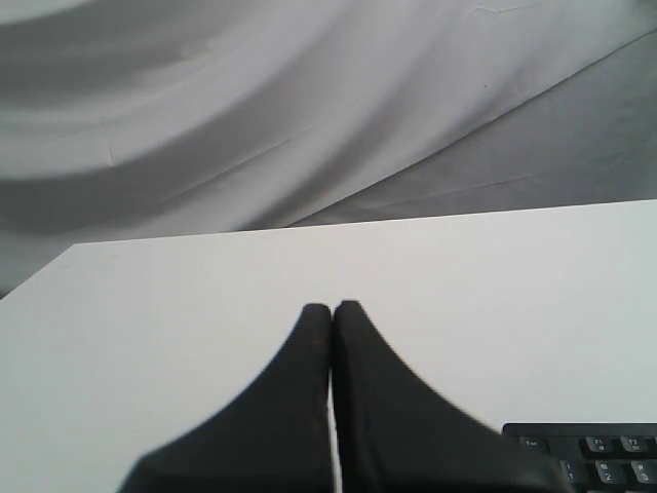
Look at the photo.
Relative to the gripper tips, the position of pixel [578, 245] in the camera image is higher.
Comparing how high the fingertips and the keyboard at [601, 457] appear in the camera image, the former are higher.
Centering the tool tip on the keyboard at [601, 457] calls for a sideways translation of 6 in right.
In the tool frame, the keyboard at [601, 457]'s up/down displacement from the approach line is 6 in down.
